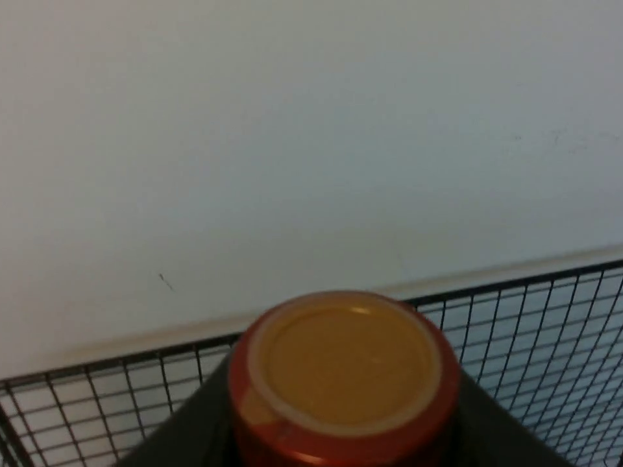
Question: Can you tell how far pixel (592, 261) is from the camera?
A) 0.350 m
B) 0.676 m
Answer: A)

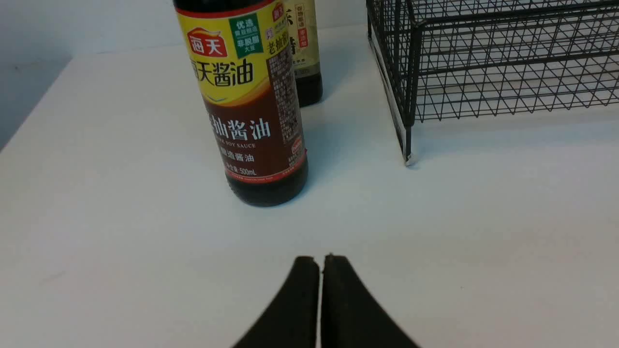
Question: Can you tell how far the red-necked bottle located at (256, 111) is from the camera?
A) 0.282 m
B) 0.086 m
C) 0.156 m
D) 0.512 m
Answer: A)

